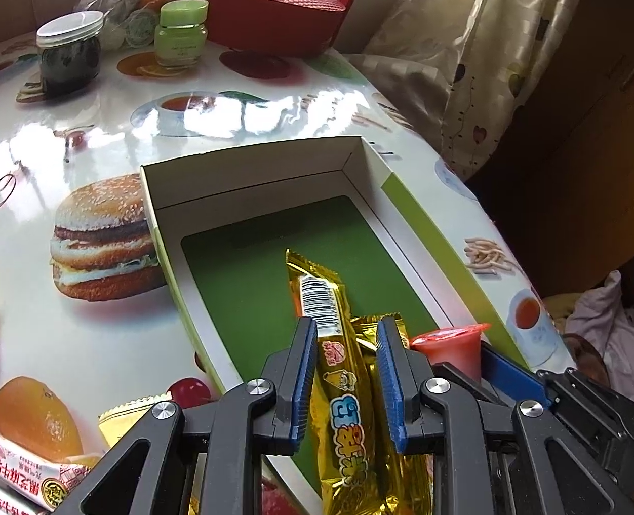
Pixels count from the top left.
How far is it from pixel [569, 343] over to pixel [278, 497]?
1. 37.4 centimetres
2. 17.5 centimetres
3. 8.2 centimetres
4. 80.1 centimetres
4
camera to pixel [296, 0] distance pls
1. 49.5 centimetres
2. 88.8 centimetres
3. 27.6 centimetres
3
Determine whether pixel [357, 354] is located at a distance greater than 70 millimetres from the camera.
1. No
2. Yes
2
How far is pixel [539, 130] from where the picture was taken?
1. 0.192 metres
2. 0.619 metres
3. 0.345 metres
2
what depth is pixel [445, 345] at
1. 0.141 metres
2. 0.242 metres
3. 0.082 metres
1
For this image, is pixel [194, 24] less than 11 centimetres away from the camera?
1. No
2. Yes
1
